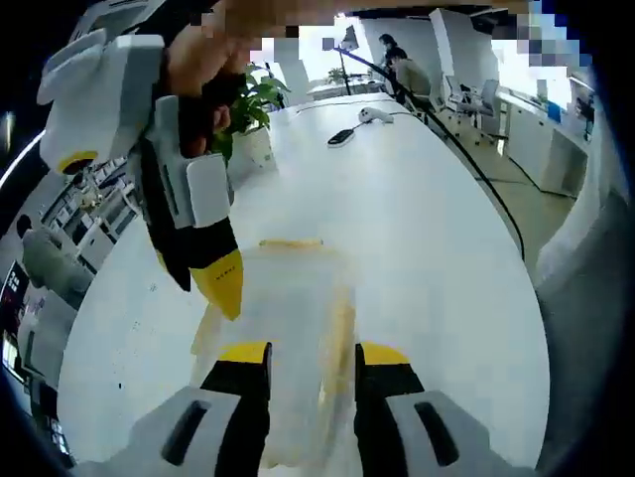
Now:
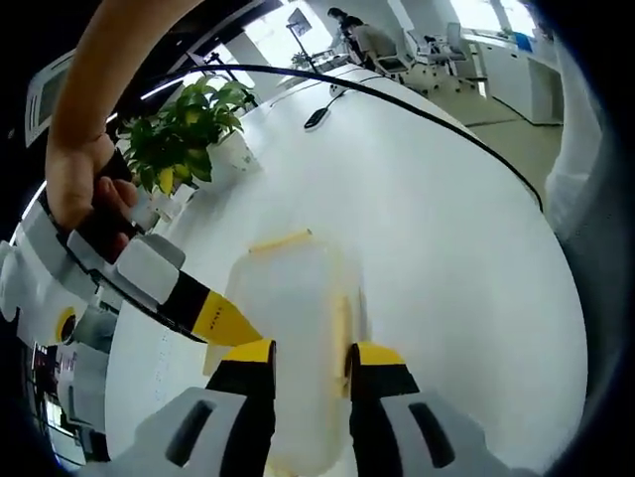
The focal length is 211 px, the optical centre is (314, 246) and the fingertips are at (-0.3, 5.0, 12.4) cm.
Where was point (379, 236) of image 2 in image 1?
[381, 260]
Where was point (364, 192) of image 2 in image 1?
[375, 218]
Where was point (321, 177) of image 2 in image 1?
[337, 194]
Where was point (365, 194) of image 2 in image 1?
[375, 220]
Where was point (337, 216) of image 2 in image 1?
[346, 233]
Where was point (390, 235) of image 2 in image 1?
[391, 261]
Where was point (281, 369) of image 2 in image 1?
[276, 370]
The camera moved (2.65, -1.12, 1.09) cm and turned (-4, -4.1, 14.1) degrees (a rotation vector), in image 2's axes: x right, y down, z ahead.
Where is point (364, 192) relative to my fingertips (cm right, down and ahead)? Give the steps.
Match in image 1: (375, 218)
Lens distortion: small
With the camera's turn undone = (375, 218) rotated by (4, 4.1, -14.1) degrees = (382, 186)
Disparity in x = 382 - 364 = 18 px
Pixels from centre = 382 - 314 = 68 px
Depth = (focal length * move right - pixels from centre * move ahead) / disparity = (211 * 2.65 - 68 * 1.09) / 18 = (559.15 - 74.12) / 18 = 485.03 / 18 = 26.9 cm
Right of the camera ~ 6.8 cm
Down from the camera ~ -7.2 cm
From the fingertips = (right, down, depth) - fingertips = (6.8, -7.2, 26.9) - (-0.3, 5.0, 12.4) = (7.1, -12.2, 14.5) cm
Would closing now pinch that exact spot? no
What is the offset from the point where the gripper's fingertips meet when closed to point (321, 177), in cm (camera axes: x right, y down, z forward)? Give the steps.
Match in image 1: (337, 194)
Lens distortion: small
With the camera's turn undone = (337, 194) rotated by (4, 4.1, -14.1) degrees = (337, 172)
Disparity in x = 337 - 321 = 16 px
Pixels from centre = 337 - 314 = 23 px
Depth = (focal length * move right - pixels from centre * move ahead) / disparity = (211 * 2.65 - 23 * 1.09) / 16 = (559.15 - 25.07) / 16 = 534.08 / 16 = 33.4 cm
Right of the camera ~ 1.3 cm
Down from the camera ~ -11.3 cm
From the fingertips = (right, down, depth) - fingertips = (1.3, -11.3, 33.4) - (-0.3, 5.0, 12.4) = (1.6, -16.3, 21.0) cm
Would closing now pinch that exact spot? no
